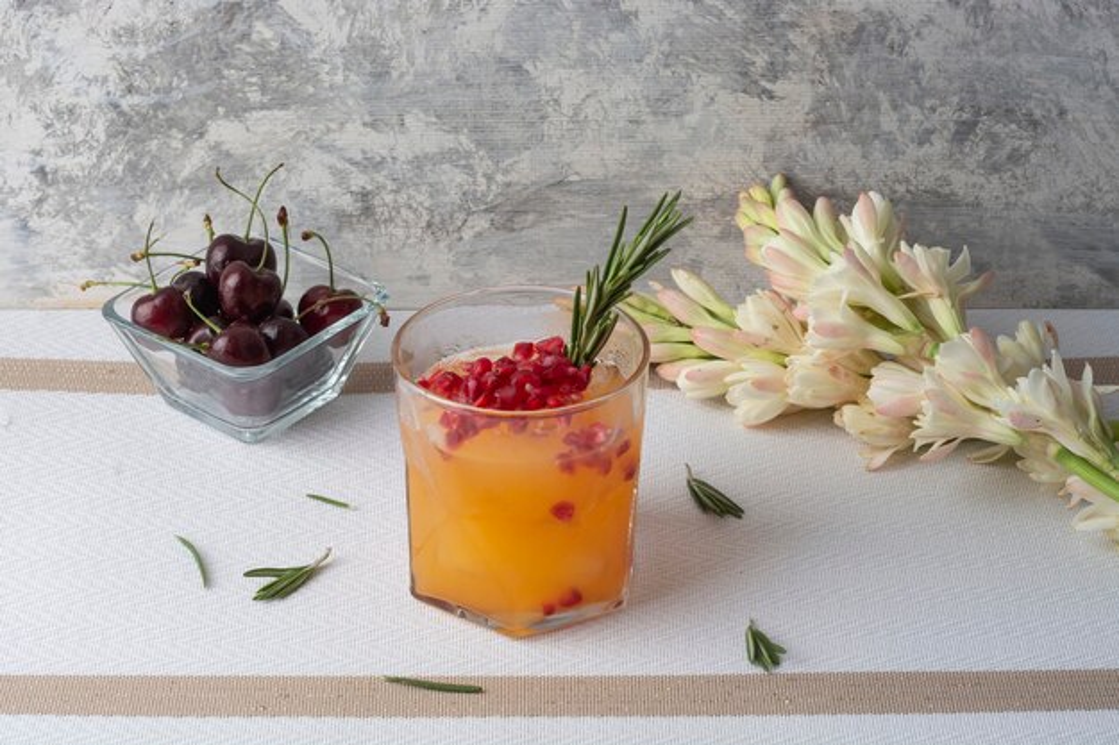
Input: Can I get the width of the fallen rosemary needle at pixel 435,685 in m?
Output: My estimate is 0.003m.
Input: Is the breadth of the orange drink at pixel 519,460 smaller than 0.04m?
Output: No.
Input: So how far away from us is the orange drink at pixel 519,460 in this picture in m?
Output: I'd estimate 0.689m.
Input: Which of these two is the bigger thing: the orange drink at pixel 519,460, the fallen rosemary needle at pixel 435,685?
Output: It's the orange drink.
